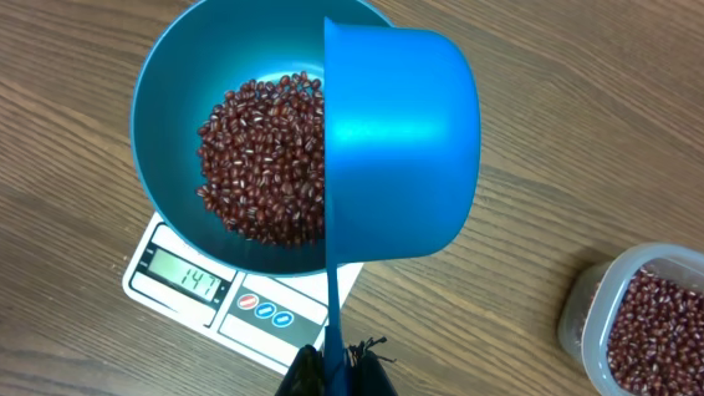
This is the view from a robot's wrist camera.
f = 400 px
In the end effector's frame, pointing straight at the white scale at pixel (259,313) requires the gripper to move down.
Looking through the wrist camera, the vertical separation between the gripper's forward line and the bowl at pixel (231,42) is 6.9 centimeters up.
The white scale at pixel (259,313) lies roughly 21.6 centimeters from the fingertips.
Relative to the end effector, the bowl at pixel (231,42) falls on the left.
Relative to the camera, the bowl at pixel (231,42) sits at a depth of 25.6 centimeters.
